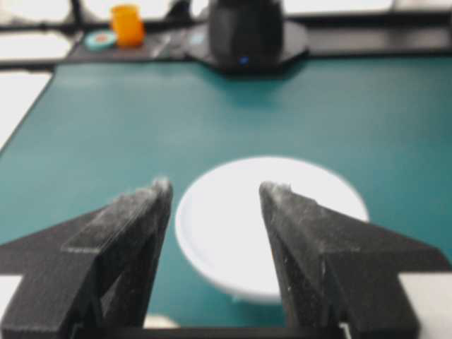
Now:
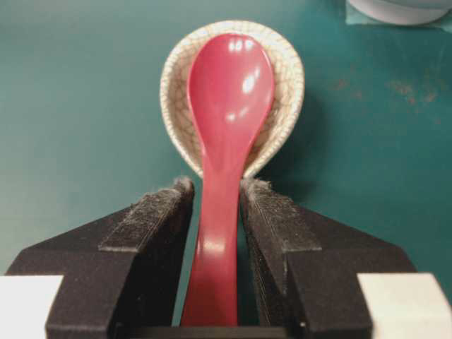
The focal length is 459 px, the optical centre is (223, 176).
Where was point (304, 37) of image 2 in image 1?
[201, 312]
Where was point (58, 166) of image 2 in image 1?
out of view
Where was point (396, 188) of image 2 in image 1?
out of view
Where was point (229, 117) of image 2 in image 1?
out of view
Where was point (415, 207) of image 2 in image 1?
out of view
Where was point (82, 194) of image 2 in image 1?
out of view
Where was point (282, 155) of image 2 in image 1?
out of view
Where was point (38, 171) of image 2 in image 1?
out of view
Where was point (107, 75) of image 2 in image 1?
out of view
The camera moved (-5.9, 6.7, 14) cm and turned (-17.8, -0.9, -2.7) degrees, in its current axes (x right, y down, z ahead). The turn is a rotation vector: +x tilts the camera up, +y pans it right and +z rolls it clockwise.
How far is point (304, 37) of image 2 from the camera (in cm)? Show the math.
In image 1: (201, 312)
Lens distortion: small
With the camera's turn undone = (201, 312) rotated by (17.8, 0.9, 2.7) degrees = (206, 165)
Disparity in y = 165 - 37 = 128 px
Pixels from centre = 165 - 176 = -11 px
Depth = (focal length × move down - pixels from centre × move ahead) / disparity = (459 × 6.7 - (-11) × 14) / 128 = (3075.3 - (-154)) / 128 = 3229.3 / 128 = 25.2 cm
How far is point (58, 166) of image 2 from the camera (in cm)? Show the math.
In image 1: out of view, so can't triangulate
Depth by eye ≈ 20.9 cm
